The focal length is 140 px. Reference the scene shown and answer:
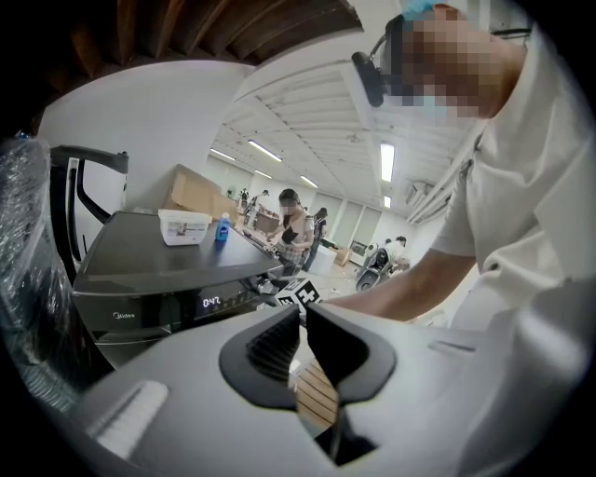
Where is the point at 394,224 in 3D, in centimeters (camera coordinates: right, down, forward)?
(310.3, -37.8, 416.2)

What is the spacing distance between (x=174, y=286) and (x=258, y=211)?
4526mm

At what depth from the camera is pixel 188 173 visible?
44.19 inches

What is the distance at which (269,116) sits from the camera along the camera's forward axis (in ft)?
7.347

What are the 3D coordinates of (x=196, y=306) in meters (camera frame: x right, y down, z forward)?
(-0.241, 0.166, 0.262)

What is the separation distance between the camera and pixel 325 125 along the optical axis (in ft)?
6.867

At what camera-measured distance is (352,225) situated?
4615 millimetres

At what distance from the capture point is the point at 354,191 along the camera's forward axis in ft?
14.721

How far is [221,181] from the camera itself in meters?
4.691

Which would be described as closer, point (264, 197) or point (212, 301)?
point (212, 301)

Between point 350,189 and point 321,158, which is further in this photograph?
point 350,189

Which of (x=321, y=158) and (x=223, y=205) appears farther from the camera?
(x=321, y=158)

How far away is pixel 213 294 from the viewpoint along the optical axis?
0.295 metres

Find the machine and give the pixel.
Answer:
(159, 271)

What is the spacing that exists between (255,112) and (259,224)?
10.341ft

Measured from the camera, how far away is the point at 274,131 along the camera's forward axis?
288.8 centimetres

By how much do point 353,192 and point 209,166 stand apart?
5.505 meters

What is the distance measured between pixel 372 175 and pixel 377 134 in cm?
181.3
